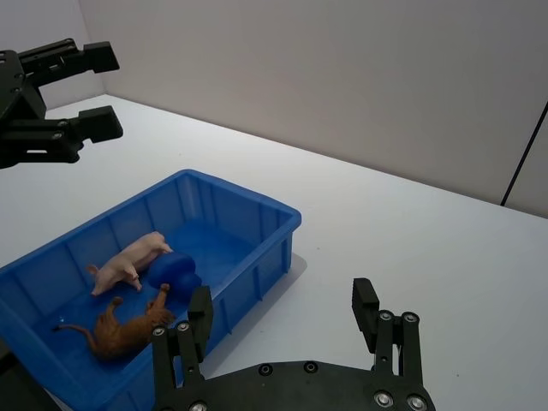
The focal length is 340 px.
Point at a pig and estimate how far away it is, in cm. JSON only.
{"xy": [130, 259], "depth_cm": 35.4}
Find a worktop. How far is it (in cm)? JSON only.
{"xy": [444, 256], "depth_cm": 39.0}
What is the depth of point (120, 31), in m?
0.775
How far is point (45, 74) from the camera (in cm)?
23.3
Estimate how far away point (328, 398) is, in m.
0.102
